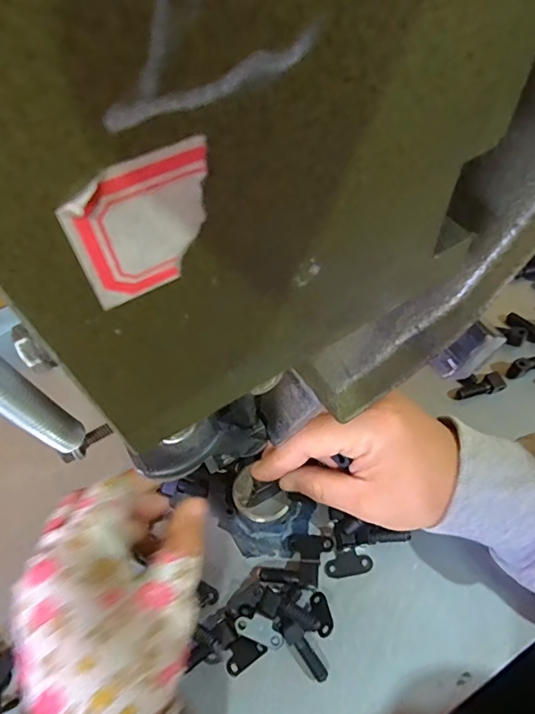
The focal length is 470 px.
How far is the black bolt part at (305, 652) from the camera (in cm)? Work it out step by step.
Edges: (286, 623), (323, 682)
Physical size ≈ 4.0 cm
Size in the image = √((323 - 286)² + (682 - 623)²) = 70 px
Depth = focal length × physical size / size in the image = 470 × 4.0 / 70 = 26.9 cm
